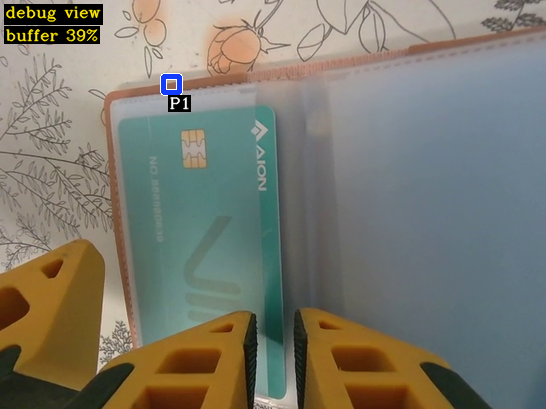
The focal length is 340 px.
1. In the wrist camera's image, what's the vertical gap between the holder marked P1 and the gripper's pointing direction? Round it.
That's 2 in up, gripper frame.
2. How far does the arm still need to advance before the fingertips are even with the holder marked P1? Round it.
Looks like 2 in.
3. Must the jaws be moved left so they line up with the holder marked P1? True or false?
True.
